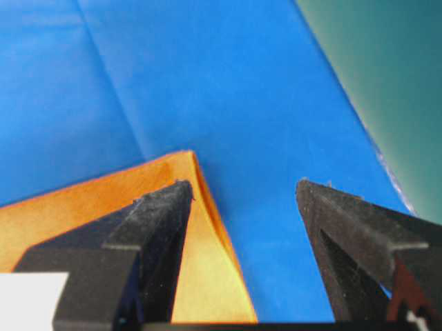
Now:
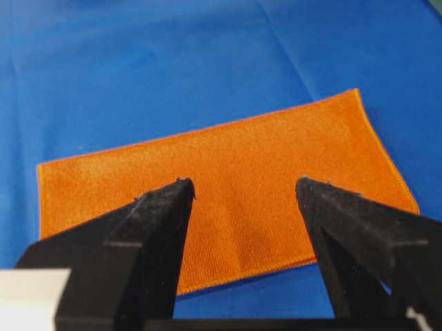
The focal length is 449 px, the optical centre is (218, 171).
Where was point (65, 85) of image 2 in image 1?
out of view
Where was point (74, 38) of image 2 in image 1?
out of view
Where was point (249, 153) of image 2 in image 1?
hidden
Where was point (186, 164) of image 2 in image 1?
out of view
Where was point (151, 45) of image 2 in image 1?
out of view
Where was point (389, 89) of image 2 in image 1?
[235, 134]
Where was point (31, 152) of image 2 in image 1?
out of view
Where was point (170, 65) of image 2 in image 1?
out of view
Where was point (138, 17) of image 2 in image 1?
out of view
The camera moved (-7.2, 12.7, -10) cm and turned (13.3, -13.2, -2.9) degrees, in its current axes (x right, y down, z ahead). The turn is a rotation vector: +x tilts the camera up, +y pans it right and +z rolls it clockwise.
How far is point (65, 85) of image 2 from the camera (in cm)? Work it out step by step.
Same point in image 1: out of view, so can't triangulate
Depth by eye ≈ 44.4 cm
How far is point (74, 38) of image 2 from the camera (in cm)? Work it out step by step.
Same point in image 1: out of view, so can't triangulate
Depth by eye ≈ 48.8 cm
